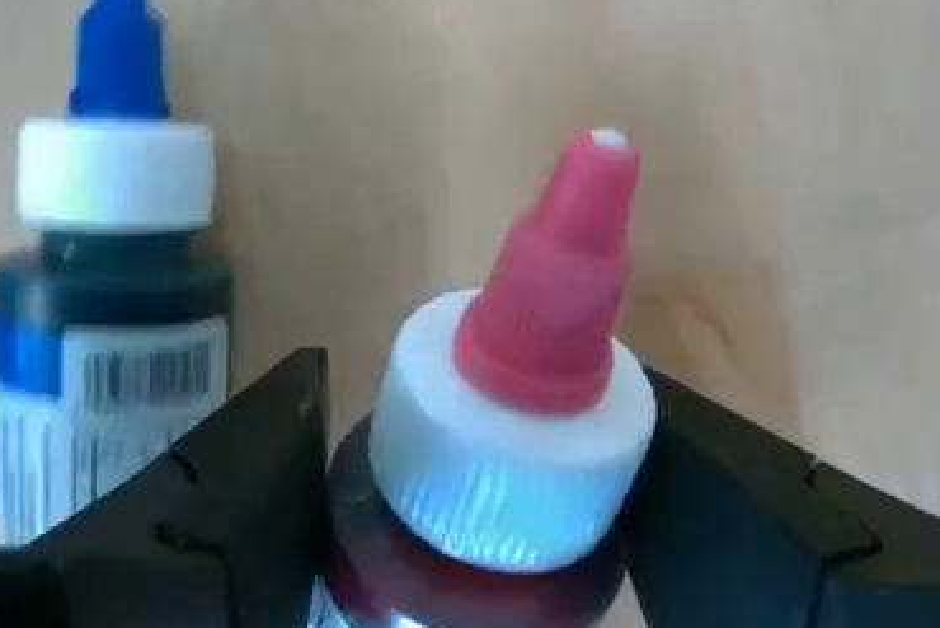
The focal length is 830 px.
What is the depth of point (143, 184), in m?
0.11
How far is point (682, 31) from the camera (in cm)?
12.6
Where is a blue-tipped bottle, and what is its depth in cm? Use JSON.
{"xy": [113, 293], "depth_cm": 11.0}
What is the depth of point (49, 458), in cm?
11.0
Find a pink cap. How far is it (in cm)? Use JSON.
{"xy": [539, 316], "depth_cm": 7.4}
